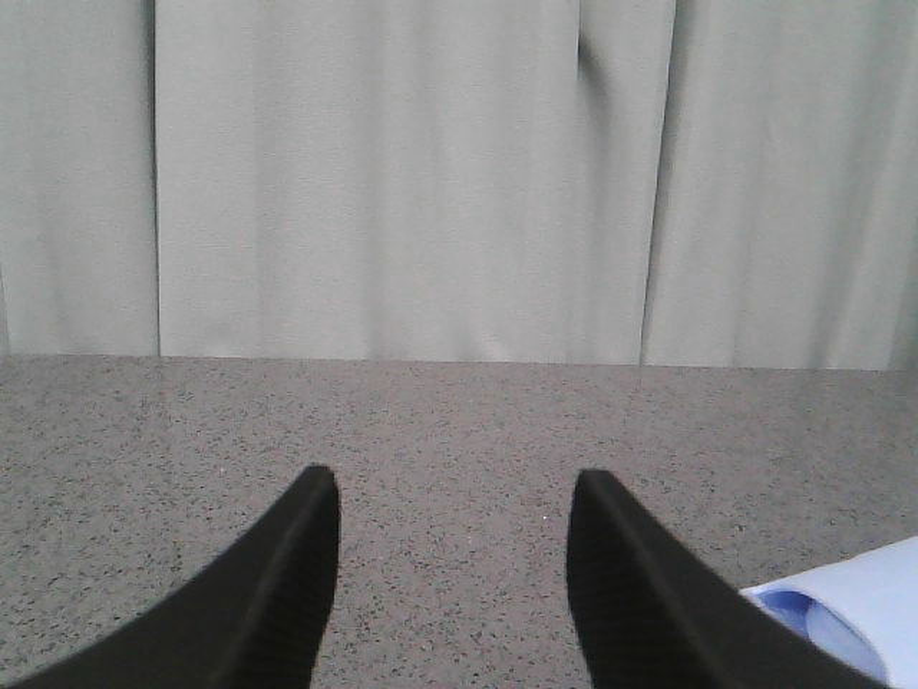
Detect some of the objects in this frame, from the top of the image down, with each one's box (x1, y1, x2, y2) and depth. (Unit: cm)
1. white curtain: [0, 0, 918, 369]; 63.3 cm
2. white paper sheet: [742, 537, 918, 689]; 29.2 cm

